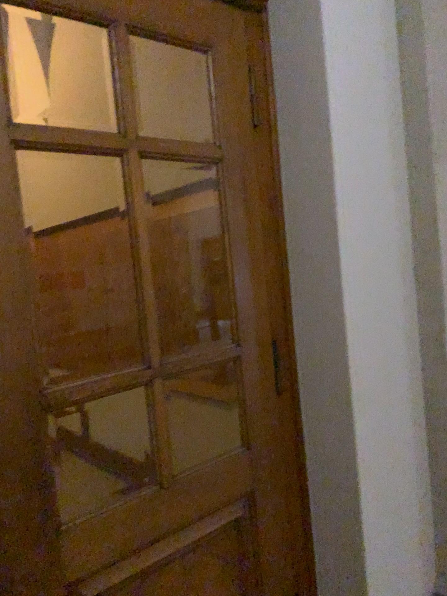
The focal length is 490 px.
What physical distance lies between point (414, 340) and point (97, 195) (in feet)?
9.83

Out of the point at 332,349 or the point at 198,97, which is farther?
the point at 198,97

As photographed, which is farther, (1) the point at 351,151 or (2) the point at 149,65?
(2) the point at 149,65

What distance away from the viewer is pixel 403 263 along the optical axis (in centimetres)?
205

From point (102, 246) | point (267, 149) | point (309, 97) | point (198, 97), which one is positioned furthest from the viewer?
point (102, 246)

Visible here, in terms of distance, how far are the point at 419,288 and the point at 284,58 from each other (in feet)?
3.53

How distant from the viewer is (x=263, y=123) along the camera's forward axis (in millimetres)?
1890

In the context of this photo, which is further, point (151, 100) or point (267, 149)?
point (151, 100)

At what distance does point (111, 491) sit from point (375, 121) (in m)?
3.36

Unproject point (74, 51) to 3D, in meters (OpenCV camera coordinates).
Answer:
(-1.24, -2.01, 4.12)

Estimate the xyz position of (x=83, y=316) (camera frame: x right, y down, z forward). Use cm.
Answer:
(-124, 23, 442)

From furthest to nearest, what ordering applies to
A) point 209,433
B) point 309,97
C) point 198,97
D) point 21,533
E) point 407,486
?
point 209,433, point 198,97, point 407,486, point 309,97, point 21,533

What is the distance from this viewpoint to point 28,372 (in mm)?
1277

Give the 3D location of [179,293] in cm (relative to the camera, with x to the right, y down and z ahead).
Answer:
(-29, 1, 327)

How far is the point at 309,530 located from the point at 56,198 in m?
3.82

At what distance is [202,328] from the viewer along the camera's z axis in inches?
123

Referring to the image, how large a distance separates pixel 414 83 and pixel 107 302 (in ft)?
9.43

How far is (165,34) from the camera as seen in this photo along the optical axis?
1.58 m

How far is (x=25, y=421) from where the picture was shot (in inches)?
50.0

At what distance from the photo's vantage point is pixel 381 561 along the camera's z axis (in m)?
1.88

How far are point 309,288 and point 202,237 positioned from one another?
130 centimetres

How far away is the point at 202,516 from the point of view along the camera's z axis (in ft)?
5.45

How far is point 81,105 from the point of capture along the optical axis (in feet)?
13.6
